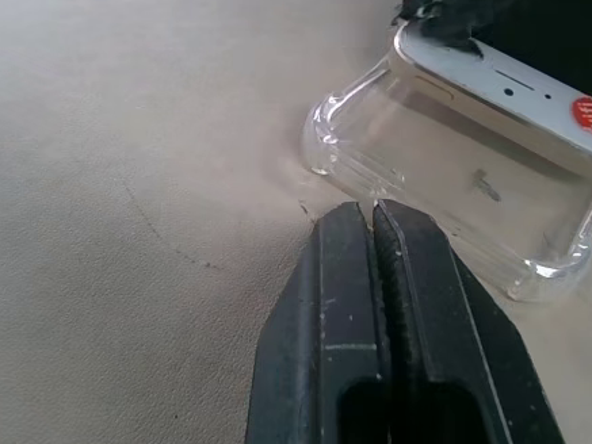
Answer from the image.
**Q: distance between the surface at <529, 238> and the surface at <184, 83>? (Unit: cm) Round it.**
Around 8 cm.

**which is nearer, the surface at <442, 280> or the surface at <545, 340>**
It looks like the surface at <442, 280> is nearer.

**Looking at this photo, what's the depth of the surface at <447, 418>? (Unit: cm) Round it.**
Its depth is about 6 cm.

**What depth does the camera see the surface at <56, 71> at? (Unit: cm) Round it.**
It's roughly 12 cm from the lens.

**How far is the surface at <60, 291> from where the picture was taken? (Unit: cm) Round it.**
Close to 9 cm.

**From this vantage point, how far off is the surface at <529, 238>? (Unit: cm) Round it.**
Somewhere near 11 cm.

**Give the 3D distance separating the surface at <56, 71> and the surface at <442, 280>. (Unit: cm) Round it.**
Close to 10 cm.

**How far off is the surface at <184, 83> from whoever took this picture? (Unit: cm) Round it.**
Its depth is about 12 cm.

